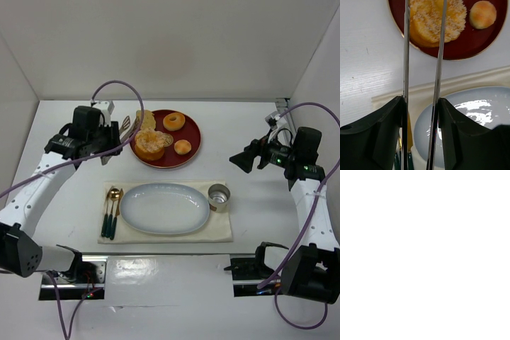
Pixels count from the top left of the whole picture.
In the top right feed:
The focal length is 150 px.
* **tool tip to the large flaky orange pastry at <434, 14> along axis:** 23.7 cm
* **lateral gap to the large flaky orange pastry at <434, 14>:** 2.1 cm right
